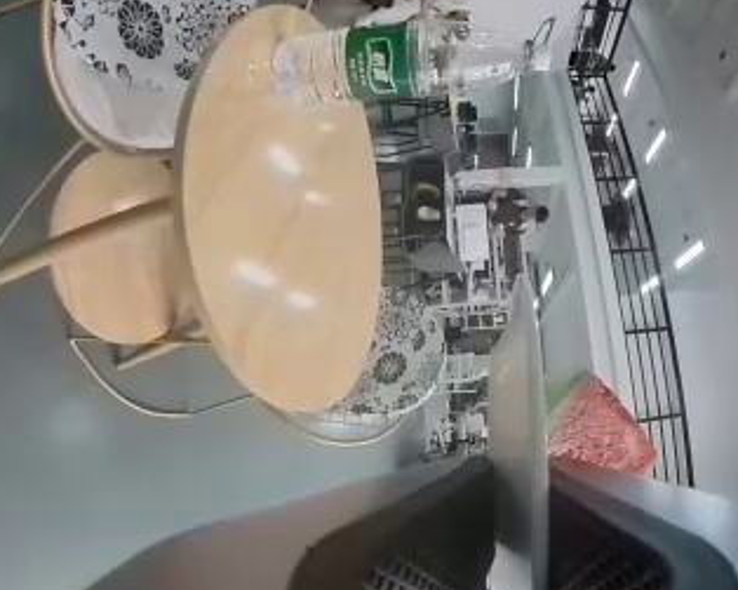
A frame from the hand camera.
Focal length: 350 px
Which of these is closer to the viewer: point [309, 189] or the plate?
the plate
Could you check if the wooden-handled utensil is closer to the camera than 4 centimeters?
not in this picture
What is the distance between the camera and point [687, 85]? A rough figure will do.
approximately 362 centimeters
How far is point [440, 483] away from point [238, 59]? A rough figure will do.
approximately 40 centimeters
